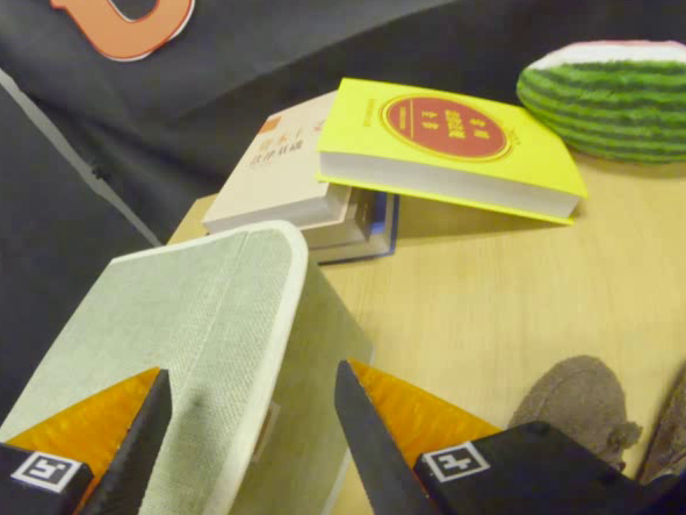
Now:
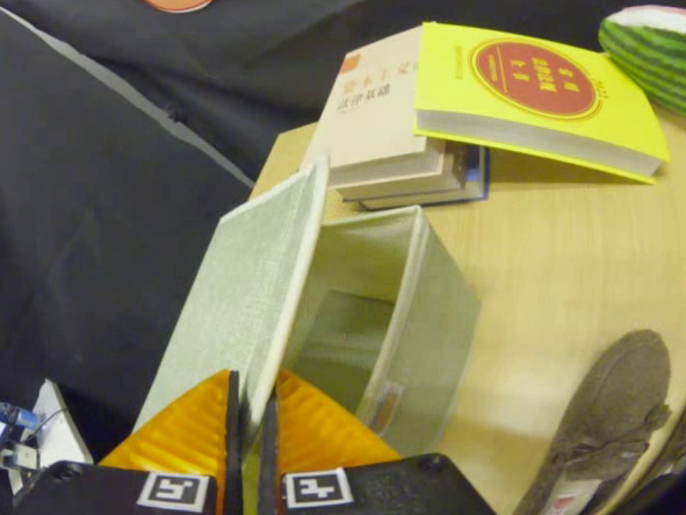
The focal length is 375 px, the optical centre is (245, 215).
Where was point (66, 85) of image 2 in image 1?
[1, 120]
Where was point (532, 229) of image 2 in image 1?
[442, 280]
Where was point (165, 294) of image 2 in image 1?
hidden
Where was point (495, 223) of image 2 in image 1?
[400, 276]
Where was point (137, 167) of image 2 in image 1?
[51, 215]
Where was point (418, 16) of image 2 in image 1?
[340, 76]
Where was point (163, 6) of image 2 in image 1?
[106, 52]
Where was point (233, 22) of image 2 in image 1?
[167, 77]
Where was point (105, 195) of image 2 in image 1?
[15, 238]
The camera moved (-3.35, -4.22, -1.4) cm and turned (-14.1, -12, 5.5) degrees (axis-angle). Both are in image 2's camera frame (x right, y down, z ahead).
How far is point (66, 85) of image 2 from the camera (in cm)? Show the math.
Match in image 1: (1, 120)
Lens distortion: too large to triangulate
Depth by eye: about 82.7 cm
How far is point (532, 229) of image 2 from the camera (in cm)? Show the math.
Match in image 1: (442, 280)
Lens distortion: too large to triangulate
Depth by eye: about 30.3 cm
